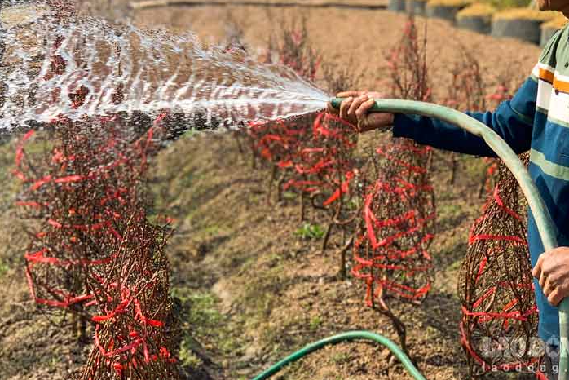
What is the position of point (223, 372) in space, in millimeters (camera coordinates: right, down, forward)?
(-320, 959, 4808)

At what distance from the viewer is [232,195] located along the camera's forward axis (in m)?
7.27

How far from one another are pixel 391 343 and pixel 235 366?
1087 millimetres

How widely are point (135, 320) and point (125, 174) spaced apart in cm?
197

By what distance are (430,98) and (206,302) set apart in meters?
2.72

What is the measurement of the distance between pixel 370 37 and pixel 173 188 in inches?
300

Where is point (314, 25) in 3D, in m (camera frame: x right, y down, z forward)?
(0.57, -3.16, 17.16)

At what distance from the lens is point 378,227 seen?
443cm

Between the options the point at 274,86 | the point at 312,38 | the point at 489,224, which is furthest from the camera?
the point at 312,38

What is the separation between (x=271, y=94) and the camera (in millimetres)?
4014

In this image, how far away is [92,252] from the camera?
4483mm

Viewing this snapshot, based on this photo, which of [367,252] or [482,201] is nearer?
[367,252]

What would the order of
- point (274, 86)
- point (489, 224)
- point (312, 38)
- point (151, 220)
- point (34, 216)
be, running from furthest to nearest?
point (312, 38) > point (151, 220) > point (34, 216) > point (274, 86) > point (489, 224)

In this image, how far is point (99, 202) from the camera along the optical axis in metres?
4.47

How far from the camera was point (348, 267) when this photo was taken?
550 centimetres

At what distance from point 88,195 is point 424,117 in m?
2.26

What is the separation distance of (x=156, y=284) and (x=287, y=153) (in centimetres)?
352

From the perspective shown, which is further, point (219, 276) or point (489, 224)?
point (219, 276)

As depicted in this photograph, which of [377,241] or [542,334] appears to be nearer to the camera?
[542,334]

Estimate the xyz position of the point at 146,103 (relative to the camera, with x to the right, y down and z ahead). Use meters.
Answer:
(-0.73, -0.46, 4.74)

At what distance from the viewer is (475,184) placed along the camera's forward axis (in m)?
6.93

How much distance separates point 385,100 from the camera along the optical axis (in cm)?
262

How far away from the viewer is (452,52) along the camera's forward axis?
12.3 m
